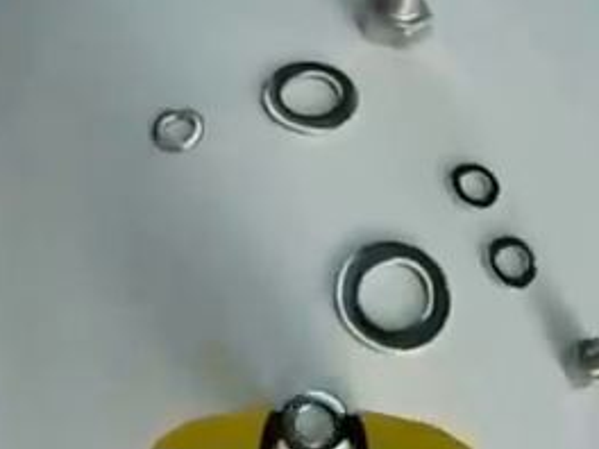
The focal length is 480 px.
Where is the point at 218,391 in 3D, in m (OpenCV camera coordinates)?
(-0.022, 0.046, 0.126)

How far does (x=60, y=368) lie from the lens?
12.6 cm

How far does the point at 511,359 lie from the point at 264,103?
0.122 m

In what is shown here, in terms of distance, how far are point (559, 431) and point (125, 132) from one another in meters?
0.177

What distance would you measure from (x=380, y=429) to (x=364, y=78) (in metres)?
0.131

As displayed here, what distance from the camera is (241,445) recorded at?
0.088 meters

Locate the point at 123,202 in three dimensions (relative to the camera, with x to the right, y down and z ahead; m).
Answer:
(-0.058, -0.007, 0.152)

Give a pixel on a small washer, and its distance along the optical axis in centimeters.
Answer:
(314, 427), 12.2 centimeters

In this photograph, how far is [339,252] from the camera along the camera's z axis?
14.7 centimetres

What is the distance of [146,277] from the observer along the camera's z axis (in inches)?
5.53

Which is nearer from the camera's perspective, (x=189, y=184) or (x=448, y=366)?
(x=448, y=366)

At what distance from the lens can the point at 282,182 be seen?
158mm

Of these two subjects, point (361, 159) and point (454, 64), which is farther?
point (454, 64)

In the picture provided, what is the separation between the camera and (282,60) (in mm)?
184

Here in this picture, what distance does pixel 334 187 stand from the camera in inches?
6.21

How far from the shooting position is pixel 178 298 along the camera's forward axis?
0.138 m

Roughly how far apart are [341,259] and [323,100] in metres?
0.064

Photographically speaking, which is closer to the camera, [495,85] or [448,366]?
[448,366]
